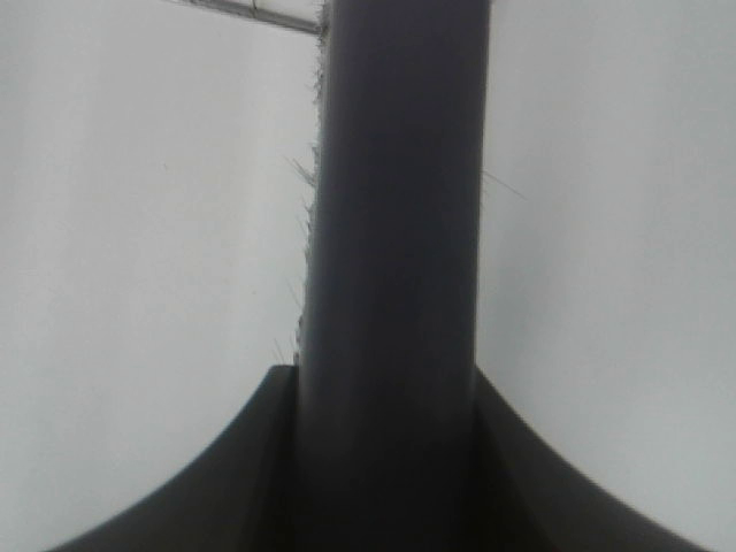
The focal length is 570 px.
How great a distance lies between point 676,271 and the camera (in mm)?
394

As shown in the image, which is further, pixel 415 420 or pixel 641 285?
pixel 641 285

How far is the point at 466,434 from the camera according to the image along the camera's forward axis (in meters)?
0.091

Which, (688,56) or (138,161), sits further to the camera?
(688,56)

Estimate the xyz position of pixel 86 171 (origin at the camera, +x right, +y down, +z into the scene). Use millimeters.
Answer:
(-150, -45, 310)

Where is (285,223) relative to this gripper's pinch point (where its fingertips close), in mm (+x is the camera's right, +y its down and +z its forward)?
(-48, -50, 214)

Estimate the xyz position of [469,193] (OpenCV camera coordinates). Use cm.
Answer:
(1.7, -1.0, 9.6)

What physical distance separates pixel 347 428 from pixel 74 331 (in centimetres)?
27.0

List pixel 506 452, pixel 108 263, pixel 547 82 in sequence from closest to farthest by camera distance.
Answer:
pixel 506 452 < pixel 108 263 < pixel 547 82

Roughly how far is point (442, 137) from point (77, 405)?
0.951 feet

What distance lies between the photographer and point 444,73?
0.095 meters

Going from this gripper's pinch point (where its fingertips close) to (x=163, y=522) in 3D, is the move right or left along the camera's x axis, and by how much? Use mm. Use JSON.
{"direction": "left", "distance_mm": 23}

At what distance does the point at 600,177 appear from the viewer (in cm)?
38.1

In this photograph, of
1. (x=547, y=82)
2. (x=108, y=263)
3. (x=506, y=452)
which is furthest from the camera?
(x=547, y=82)

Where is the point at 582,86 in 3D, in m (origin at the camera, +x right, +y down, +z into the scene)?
(0.140, -0.110, 0.378)

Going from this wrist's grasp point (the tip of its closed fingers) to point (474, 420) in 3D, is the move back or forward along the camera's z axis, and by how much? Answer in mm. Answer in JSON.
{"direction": "back", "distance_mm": 27}

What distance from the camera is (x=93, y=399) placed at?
0.311 m

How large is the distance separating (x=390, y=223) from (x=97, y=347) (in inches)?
10.71

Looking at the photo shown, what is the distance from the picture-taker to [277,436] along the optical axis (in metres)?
0.087

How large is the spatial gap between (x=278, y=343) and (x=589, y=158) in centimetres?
23.2

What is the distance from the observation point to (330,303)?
92mm

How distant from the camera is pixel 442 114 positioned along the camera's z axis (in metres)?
0.094

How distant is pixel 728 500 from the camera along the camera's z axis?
407 millimetres

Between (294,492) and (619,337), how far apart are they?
0.345 metres

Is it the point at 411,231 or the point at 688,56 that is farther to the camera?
the point at 688,56

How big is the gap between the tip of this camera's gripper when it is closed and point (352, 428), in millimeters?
35

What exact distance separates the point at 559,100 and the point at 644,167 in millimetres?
75
